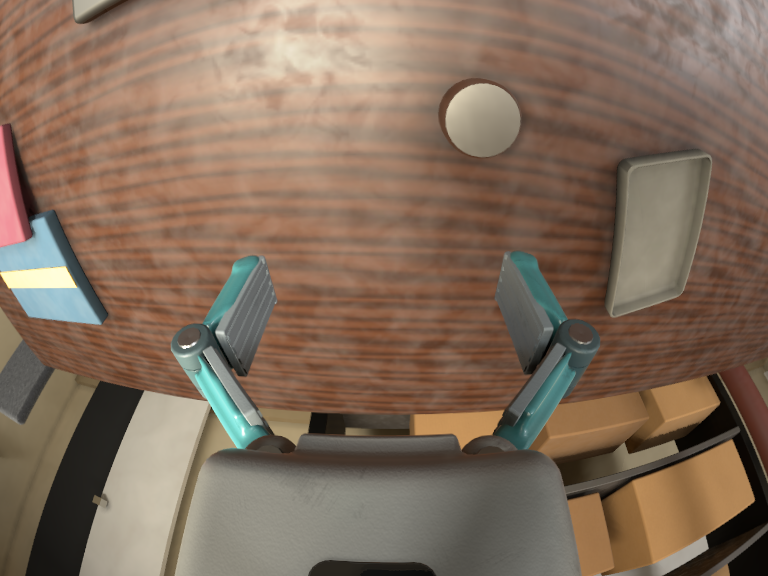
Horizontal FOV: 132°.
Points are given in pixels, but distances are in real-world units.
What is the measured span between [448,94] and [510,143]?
66 mm

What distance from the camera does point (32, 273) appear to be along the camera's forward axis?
342 millimetres

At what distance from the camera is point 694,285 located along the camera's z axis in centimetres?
36.8

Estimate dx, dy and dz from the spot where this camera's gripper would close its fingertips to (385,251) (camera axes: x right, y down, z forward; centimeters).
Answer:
(0.1, -3.4, 21.6)

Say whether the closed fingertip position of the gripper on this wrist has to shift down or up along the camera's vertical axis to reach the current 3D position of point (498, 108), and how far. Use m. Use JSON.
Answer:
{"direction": "up", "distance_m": 0.140}

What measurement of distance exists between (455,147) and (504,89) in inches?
2.59

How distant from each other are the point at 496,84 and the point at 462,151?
65mm

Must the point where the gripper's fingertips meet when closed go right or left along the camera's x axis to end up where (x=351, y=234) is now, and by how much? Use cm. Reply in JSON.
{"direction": "left", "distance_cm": 3.4}

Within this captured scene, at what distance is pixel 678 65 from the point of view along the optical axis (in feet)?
0.617

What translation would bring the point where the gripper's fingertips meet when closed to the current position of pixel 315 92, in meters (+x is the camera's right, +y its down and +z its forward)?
(-0.059, -0.162, 0.111)

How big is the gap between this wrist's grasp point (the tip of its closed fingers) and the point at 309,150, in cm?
20.1

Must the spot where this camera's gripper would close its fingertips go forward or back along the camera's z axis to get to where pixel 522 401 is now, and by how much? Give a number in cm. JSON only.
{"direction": "back", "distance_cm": 6.2}

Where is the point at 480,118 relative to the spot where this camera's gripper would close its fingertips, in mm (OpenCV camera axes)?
(78, -132, 101)

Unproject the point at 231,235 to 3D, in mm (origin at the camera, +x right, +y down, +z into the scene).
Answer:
(-170, -58, 341)

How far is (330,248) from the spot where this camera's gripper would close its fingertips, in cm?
22.5

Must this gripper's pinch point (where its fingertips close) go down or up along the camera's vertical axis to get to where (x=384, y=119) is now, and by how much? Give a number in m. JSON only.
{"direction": "up", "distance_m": 0.141}

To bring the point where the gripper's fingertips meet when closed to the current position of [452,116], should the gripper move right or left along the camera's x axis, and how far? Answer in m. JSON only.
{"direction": "right", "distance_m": 0.055}

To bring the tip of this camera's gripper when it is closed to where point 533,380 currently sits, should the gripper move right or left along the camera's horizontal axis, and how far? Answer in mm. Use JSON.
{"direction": "right", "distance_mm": 39}

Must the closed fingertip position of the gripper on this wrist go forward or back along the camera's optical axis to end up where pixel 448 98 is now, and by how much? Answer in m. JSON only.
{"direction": "forward", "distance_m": 0.096}

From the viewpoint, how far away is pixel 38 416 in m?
1.548
